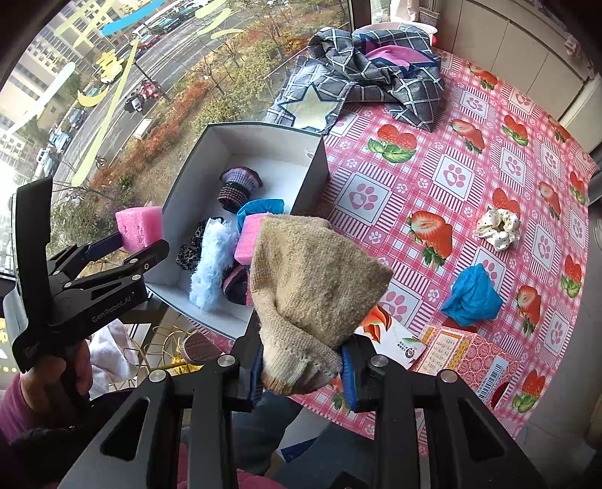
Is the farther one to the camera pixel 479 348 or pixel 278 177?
pixel 278 177

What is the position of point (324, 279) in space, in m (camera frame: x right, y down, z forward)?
(0.008, 0.008, 0.088)

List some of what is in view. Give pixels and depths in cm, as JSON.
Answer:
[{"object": "blue crumpled cloth", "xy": [472, 297], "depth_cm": 24.0}, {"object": "white dotted scrunchie", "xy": [499, 226], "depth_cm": 26.8}, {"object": "beige knitted glove", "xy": [312, 286], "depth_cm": 8.8}]

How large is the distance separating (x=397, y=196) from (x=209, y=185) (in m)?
0.323

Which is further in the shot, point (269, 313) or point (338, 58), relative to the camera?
point (338, 58)

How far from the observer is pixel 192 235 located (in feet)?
1.248

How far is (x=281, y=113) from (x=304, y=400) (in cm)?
48.6

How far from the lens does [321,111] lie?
37.4cm

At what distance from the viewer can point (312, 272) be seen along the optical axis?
0.088 m

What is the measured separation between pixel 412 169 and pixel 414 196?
5.0 centimetres

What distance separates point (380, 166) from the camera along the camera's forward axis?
0.349m

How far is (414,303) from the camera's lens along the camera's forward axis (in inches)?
11.86

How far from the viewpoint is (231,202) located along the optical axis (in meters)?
0.335

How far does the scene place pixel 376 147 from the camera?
354 millimetres

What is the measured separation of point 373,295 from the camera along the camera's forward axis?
0.294 feet

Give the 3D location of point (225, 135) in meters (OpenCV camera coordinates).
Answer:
(-0.134, -0.207, 0.341)

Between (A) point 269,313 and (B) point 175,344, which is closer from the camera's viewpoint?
(A) point 269,313

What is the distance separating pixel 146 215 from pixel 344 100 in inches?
15.00
